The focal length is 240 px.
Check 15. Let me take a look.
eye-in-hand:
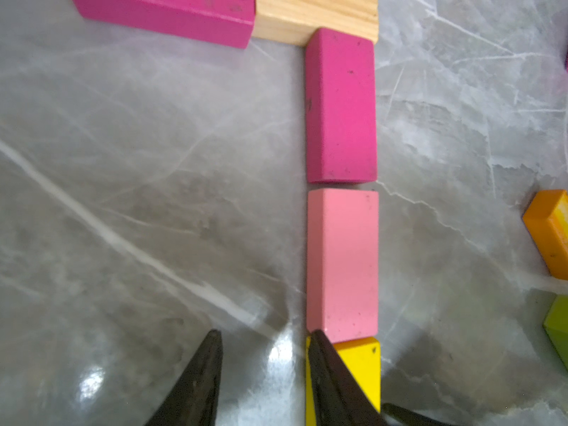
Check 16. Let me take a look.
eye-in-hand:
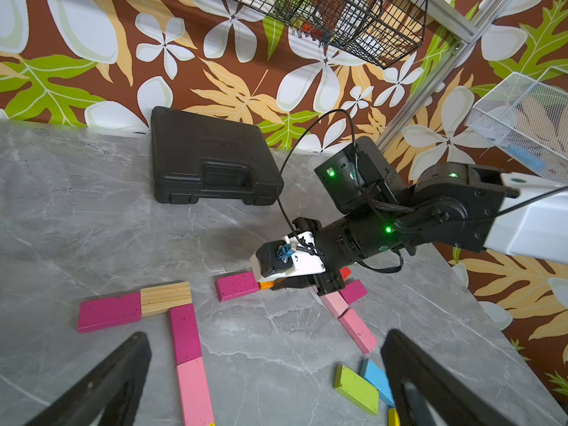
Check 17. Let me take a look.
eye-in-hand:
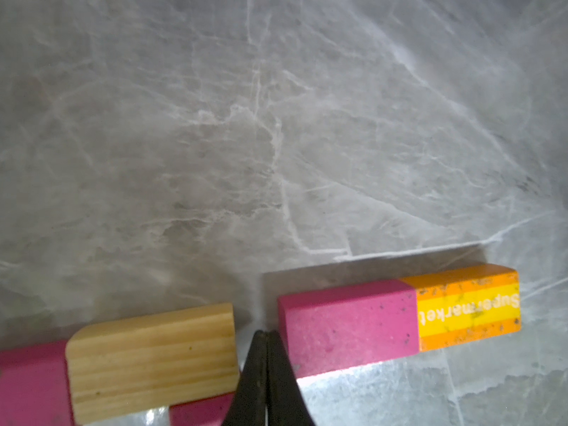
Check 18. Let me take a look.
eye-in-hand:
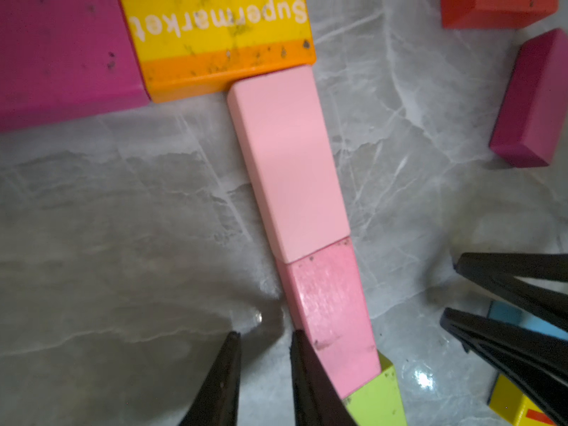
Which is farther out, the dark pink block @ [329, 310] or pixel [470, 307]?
pixel [470, 307]
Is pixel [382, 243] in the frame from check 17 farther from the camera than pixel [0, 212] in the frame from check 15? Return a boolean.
true
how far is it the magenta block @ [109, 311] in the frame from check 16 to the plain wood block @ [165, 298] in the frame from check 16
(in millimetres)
60 mm
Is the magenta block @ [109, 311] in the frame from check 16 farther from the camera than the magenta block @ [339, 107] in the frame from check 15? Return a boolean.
true
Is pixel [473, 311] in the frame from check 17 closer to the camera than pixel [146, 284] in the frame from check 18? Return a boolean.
false
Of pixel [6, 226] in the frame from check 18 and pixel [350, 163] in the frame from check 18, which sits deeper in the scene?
pixel [350, 163] in the frame from check 18
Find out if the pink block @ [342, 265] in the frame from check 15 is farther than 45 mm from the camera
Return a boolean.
true
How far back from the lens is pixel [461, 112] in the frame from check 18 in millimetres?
133 mm
